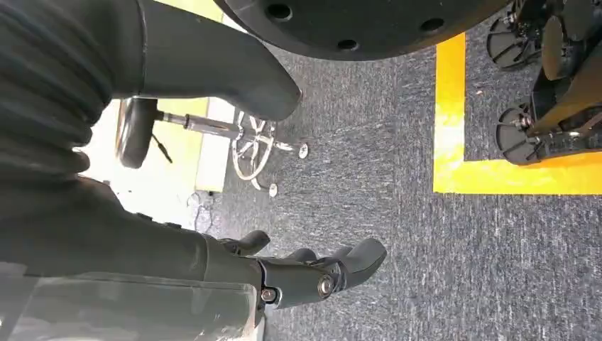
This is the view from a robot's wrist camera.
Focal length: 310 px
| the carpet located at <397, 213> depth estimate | 69.7cm |
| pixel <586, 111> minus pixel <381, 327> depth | -32.7cm |
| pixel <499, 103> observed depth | 55.1cm |
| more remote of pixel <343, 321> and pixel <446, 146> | pixel <343, 321> |
